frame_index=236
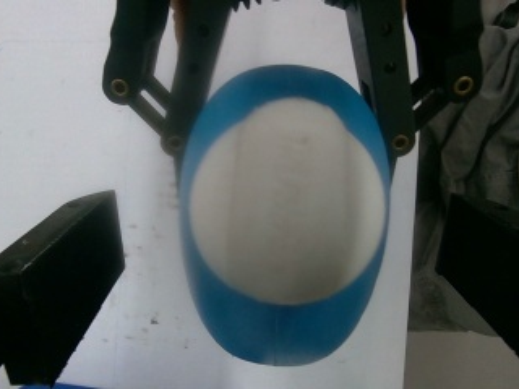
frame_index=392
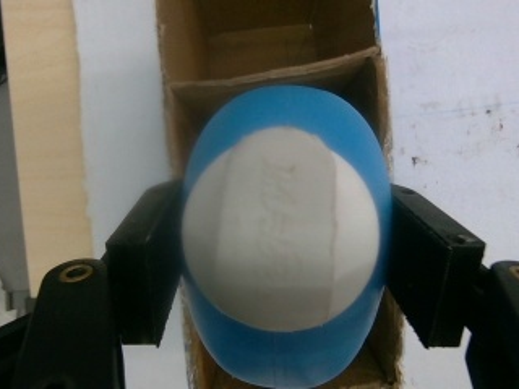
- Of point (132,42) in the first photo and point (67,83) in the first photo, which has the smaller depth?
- Point (132,42) in the first photo
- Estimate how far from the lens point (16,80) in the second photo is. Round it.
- 0.35 metres
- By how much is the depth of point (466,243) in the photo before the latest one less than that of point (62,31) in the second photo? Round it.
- 0.26 metres
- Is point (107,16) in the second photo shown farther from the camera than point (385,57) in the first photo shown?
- Yes
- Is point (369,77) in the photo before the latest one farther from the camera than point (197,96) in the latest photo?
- No
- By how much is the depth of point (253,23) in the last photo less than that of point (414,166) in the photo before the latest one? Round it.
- 0.05 metres
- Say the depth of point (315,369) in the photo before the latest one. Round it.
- 0.35 metres
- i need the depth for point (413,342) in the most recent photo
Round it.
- 0.32 metres
